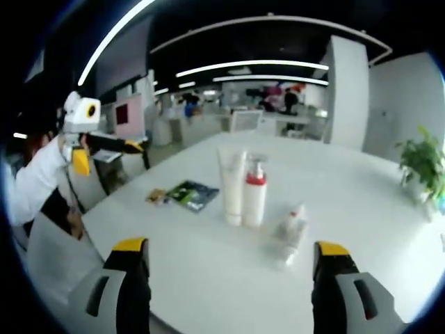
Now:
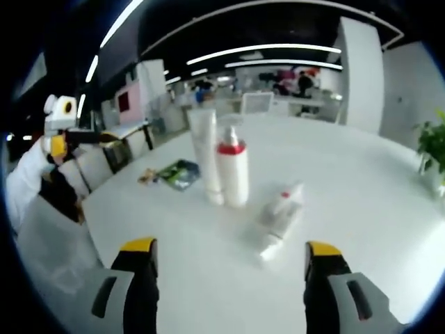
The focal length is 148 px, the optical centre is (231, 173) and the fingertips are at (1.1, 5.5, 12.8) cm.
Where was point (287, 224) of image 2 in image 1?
[299, 237]
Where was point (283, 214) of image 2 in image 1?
[294, 230]
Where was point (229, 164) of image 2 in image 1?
[253, 193]
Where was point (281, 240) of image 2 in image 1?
[297, 250]
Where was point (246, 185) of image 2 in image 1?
[262, 208]
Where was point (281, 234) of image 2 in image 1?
[297, 246]
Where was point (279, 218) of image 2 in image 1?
[291, 234]
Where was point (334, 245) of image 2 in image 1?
[342, 246]
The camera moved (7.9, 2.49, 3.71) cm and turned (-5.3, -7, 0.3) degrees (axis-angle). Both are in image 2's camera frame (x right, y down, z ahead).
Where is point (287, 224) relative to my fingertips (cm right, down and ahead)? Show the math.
Match in image 1: (299, 237)
Lens distortion: too large to triangulate
Depth ≈ 20.6 cm
Right of the camera ≈ 8.6 cm
Down from the camera ≈ 7.7 cm
Offset = (right, down, depth) - fingertips = (8.6, 7.7, 20.6) - (1.1, 5.5, 12.8) = (7.5, 2.2, 7.8) cm
Between the fingers? no
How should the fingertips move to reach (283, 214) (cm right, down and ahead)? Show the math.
Match in image 1: (294, 230)
Lens distortion: too large to triangulate
Depth ≈ 22.6 cm
Right of the camera ≈ 8.5 cm
Down from the camera ≈ 6.7 cm
Offset = (right, down, depth) - fingertips = (8.5, 6.7, 22.6) - (1.1, 5.5, 12.8) = (7.4, 1.2, 9.8) cm
Between the fingers? no
